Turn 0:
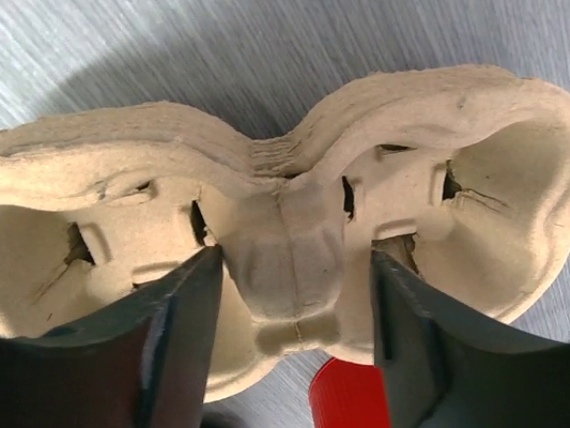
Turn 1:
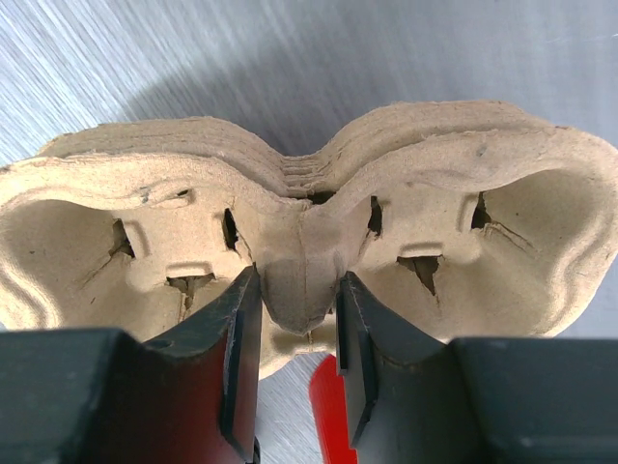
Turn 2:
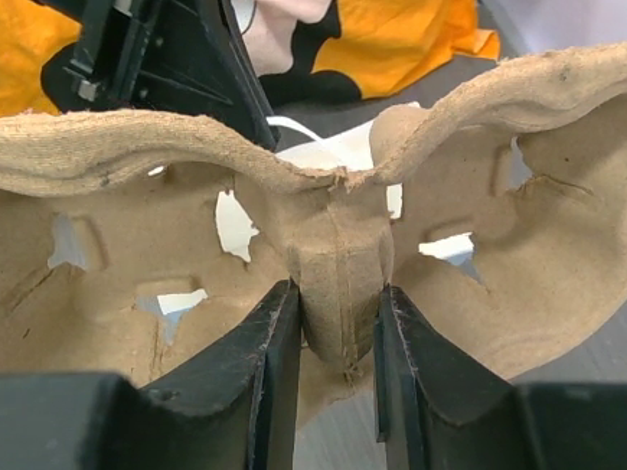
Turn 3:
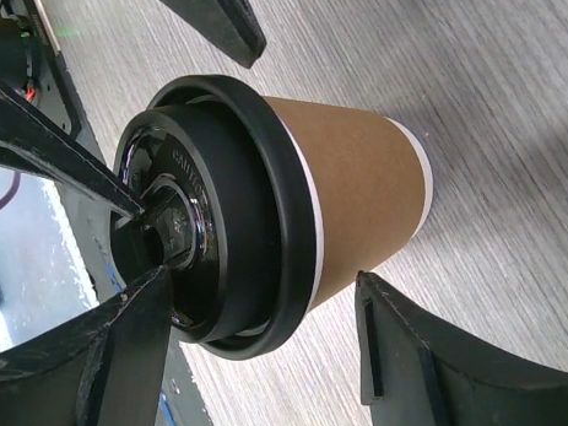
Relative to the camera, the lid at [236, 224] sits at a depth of 11.8 cm.
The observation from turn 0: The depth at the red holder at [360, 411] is 24.4 cm.
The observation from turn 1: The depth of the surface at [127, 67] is 18.8 cm.
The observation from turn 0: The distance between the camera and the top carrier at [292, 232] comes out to 12.3 cm.
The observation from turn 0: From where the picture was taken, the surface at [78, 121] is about 11.8 cm away.
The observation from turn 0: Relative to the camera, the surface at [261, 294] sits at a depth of 13.2 cm.
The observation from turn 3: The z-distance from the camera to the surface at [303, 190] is 12.1 cm.
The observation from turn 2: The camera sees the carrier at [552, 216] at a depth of 18.5 cm.
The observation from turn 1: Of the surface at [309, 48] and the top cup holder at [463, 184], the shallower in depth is the top cup holder at [463, 184].
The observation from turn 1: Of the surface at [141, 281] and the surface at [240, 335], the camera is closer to the surface at [240, 335].
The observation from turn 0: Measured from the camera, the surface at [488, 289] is 16.9 cm away.
